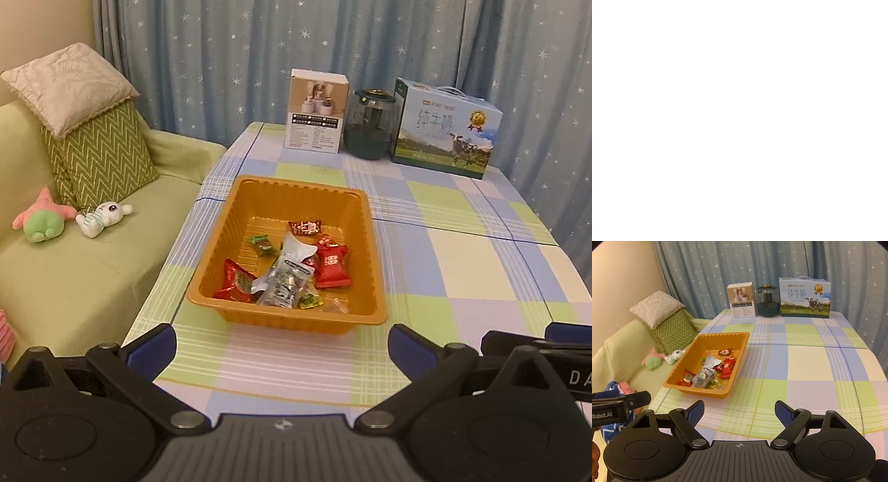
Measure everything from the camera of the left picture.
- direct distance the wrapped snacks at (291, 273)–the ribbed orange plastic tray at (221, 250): 3.7 in
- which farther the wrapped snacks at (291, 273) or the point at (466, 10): the point at (466, 10)
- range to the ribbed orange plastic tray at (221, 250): 16.1 in
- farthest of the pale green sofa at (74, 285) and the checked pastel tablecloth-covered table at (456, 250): the pale green sofa
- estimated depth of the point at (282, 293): 15.1 in
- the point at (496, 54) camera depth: 27.6 in
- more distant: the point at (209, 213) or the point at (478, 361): the point at (209, 213)
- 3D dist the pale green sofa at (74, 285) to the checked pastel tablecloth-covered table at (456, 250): 38.0 in
